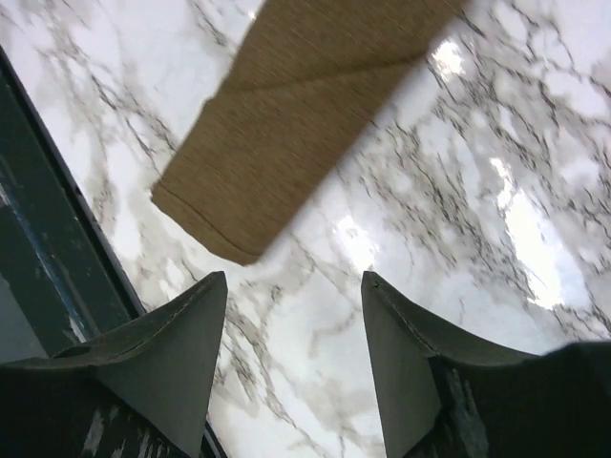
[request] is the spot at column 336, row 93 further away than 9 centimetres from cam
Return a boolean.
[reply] True
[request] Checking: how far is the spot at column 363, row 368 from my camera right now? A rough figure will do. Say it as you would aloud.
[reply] Twenty-six centimetres.
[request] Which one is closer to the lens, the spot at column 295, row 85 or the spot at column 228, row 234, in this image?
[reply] The spot at column 295, row 85.
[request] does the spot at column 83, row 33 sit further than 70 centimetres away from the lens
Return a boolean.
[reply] False
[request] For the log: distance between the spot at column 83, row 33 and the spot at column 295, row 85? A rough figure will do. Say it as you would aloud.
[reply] Eighteen centimetres.
